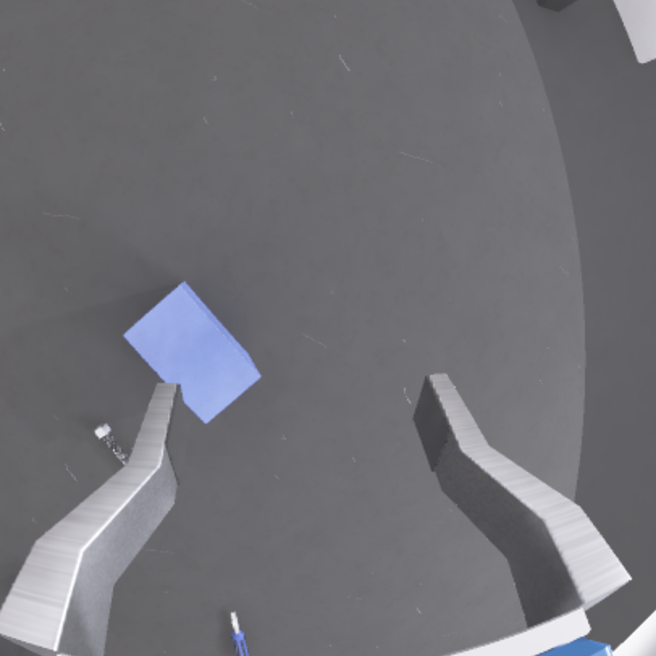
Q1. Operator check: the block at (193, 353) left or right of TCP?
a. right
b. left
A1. b

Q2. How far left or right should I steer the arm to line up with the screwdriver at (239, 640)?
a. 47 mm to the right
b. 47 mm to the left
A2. b

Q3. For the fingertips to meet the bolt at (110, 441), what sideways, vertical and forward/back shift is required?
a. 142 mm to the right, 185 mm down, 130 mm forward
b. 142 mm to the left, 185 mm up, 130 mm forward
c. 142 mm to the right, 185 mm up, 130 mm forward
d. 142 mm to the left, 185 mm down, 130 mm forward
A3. d

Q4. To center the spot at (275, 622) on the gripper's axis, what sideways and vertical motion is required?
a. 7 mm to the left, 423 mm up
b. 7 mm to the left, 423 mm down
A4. b

